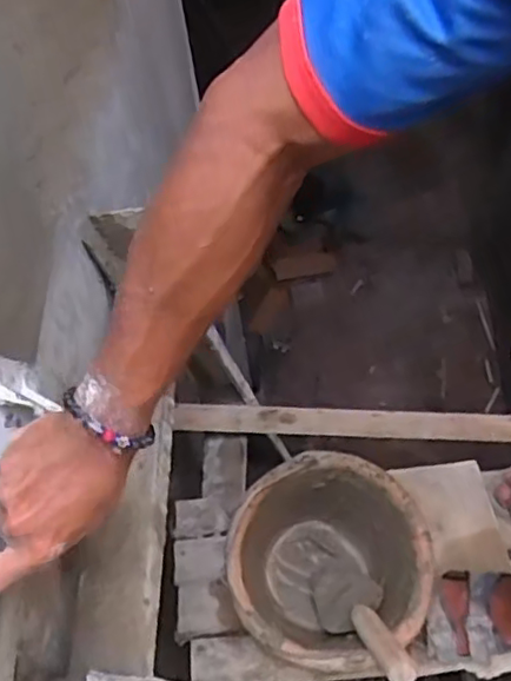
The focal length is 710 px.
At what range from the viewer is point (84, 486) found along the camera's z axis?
0.480 meters

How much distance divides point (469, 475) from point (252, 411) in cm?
36.4

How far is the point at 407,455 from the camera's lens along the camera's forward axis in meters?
1.174

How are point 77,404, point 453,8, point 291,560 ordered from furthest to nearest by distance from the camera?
point 291,560
point 77,404
point 453,8

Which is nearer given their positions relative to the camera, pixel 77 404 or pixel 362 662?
pixel 77 404

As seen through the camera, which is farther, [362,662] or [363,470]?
[363,470]

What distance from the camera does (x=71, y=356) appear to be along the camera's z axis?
0.766 m

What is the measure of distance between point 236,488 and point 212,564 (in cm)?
15.4

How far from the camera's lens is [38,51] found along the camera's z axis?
0.674 metres

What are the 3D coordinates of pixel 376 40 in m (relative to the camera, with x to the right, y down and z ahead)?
(0.055, -0.136, 0.317)

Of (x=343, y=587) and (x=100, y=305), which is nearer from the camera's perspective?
(x=100, y=305)

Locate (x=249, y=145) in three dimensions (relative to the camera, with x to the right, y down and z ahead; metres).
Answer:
(-0.004, -0.105, 0.378)

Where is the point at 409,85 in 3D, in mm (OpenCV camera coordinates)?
(73, -120, 330)

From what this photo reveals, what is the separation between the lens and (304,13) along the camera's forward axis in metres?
0.343

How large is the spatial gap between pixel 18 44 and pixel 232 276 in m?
0.365

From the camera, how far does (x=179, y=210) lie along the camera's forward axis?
0.405m

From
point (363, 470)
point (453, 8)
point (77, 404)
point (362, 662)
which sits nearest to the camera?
point (453, 8)

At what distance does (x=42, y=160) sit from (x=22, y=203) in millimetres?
59

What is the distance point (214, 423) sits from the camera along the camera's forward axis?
1.194m

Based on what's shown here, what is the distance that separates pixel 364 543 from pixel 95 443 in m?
0.667

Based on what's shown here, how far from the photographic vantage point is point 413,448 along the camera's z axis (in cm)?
118.6

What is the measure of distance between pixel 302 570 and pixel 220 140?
823 mm

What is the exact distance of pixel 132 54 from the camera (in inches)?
42.68
